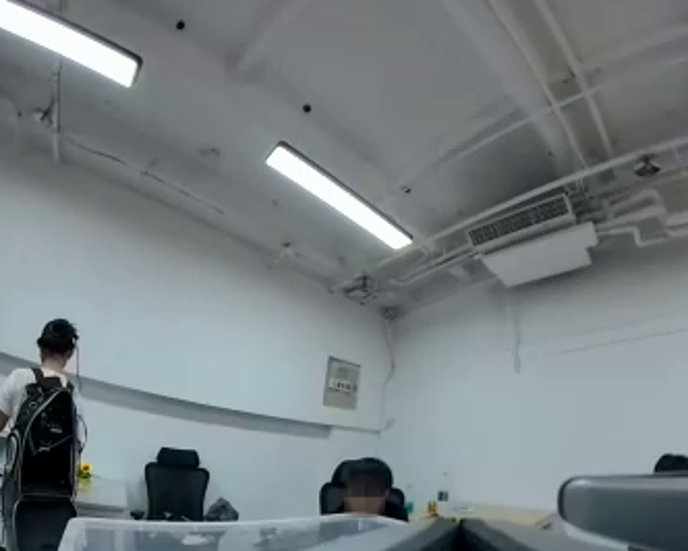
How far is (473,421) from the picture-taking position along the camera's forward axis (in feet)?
8.058

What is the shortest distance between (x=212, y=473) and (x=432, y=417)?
2138mm

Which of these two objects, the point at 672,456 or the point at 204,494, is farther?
the point at 204,494

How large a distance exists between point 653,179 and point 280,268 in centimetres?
343.8

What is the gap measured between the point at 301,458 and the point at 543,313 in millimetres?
2741

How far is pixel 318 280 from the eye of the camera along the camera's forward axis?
143.49 inches

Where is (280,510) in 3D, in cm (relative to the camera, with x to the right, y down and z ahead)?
(-74.6, 212.6, 250.2)

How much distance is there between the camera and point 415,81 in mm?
2002

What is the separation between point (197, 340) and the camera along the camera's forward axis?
107.77 inches

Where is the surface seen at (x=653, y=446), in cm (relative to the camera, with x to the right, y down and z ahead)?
(204.2, 106.9, 118.6)

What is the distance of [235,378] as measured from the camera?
9.146 feet

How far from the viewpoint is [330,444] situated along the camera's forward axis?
303.0cm

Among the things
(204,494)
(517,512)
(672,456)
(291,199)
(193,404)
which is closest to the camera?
(672,456)

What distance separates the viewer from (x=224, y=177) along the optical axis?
2888 mm

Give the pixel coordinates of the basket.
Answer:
[175,547]

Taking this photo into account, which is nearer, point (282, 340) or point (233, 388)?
point (233, 388)

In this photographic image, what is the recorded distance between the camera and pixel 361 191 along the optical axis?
9.336ft

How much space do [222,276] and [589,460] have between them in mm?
3513
